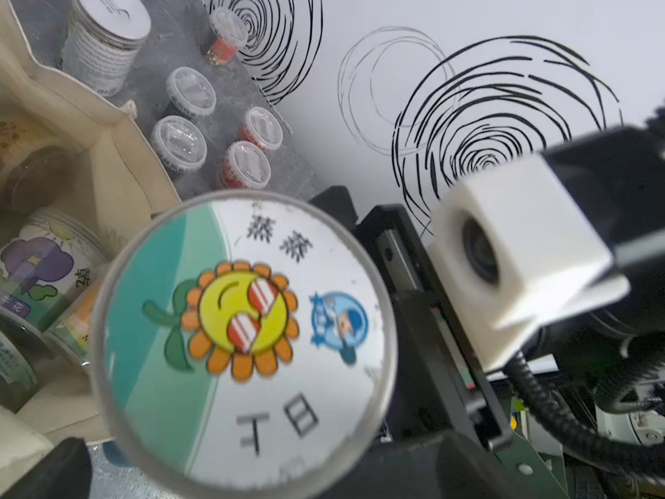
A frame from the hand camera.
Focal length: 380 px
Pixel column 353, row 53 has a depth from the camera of 66.3 centimeters.
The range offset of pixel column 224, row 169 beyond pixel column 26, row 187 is 21.1 centimeters.
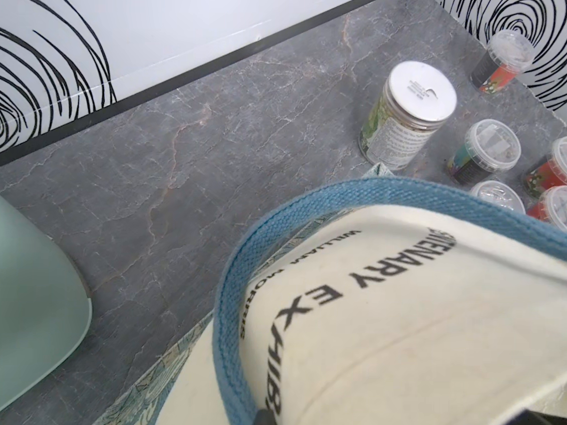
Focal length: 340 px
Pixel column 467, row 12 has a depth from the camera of 67.5 centimeters.
